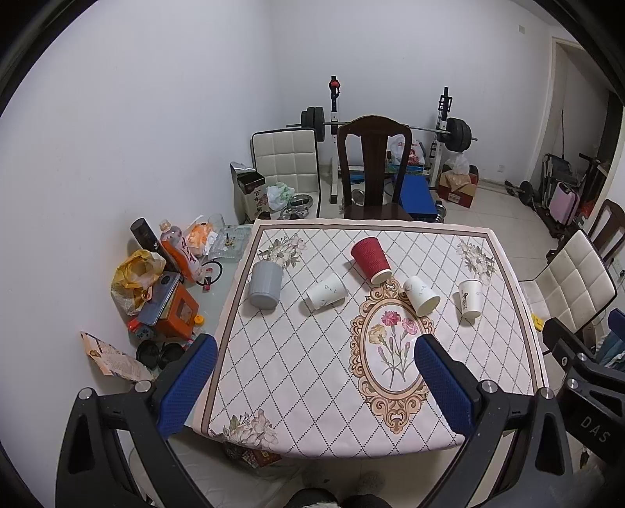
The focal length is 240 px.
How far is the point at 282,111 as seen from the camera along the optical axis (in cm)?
192.6

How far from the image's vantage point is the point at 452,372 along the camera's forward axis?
0.266ft

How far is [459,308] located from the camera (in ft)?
1.827

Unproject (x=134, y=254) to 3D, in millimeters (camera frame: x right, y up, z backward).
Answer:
(-468, 27, -497)

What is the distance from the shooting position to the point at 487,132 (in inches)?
70.50

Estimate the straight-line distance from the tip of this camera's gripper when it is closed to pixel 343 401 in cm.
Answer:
40.8

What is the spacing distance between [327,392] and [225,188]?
3.369 ft

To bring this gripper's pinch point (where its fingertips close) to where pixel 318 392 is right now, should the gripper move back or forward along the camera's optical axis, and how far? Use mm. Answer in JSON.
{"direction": "forward", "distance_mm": 333}

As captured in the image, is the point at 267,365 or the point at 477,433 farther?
the point at 267,365

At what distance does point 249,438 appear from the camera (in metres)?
0.397

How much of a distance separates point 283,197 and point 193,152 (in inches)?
25.23

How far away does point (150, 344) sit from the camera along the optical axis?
533 millimetres

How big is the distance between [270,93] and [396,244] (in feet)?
5.469

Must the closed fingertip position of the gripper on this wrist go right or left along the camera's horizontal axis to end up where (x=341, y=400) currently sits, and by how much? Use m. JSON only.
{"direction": "right", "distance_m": 0.057}

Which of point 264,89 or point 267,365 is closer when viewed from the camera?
point 267,365

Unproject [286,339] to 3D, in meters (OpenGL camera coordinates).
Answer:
(-0.066, -0.177, -0.552)

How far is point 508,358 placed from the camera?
438mm

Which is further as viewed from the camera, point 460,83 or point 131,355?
point 460,83

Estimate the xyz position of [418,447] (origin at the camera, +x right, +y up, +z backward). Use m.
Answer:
(0.214, -0.374, -0.354)

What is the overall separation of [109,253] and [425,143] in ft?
8.632

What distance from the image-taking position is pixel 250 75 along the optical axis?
3.734 ft

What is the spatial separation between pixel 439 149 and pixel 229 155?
73.56 inches

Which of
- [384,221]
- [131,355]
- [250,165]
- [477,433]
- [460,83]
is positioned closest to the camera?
[477,433]

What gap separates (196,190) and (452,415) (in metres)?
1.009

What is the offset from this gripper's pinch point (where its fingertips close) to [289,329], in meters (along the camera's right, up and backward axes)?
(-0.060, -0.122, -0.439)

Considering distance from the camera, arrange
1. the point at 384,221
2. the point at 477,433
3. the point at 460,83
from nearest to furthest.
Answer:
the point at 477,433 < the point at 384,221 < the point at 460,83

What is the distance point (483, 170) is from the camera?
2.148 metres
